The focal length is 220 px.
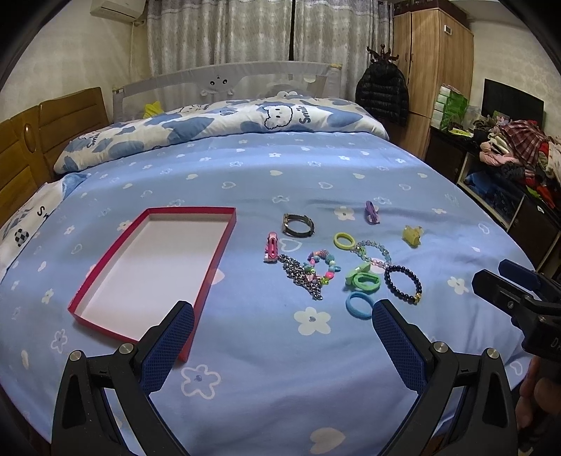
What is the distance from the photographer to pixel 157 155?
0.786 m

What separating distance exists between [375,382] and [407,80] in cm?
251.7

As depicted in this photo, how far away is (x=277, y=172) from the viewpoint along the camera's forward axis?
0.590 metres

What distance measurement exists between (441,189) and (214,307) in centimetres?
69.3

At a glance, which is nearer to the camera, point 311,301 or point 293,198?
point 311,301

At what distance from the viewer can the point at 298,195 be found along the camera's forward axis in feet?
1.598

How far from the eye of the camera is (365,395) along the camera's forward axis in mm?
159

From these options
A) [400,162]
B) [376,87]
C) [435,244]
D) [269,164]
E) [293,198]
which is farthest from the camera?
[376,87]

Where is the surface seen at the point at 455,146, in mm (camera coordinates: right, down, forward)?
(1423, -774, 1237)

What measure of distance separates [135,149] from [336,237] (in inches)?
42.08

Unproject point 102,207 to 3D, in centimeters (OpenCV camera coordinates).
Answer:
(-54.1, -9.7, 47.1)

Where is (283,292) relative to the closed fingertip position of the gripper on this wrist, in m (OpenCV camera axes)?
(0.000, 0.033, 0.146)

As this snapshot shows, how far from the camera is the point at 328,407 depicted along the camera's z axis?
0.153 meters

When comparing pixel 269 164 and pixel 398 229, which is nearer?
pixel 398 229

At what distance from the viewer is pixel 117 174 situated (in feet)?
2.161

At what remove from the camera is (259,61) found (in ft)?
3.916

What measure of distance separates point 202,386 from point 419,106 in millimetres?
2415

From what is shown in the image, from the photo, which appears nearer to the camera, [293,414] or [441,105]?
[293,414]

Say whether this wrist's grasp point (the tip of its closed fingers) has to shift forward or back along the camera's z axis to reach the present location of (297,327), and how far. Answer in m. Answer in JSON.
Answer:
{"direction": "forward", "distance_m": 0.100}

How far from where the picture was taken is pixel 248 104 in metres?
1.088

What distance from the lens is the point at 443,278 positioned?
0.900 feet

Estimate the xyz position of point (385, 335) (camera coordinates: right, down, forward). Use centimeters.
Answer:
(5.0, 4.7, 9.1)

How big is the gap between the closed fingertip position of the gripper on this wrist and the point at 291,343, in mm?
114

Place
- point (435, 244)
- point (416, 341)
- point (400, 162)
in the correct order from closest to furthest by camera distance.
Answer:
1. point (416, 341)
2. point (435, 244)
3. point (400, 162)

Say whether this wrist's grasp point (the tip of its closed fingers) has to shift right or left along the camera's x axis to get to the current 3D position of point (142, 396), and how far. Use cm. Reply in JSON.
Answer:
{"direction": "left", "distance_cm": 4.1}

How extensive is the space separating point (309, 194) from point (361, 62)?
2378 mm

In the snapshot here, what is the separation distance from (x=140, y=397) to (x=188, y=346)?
0.604ft
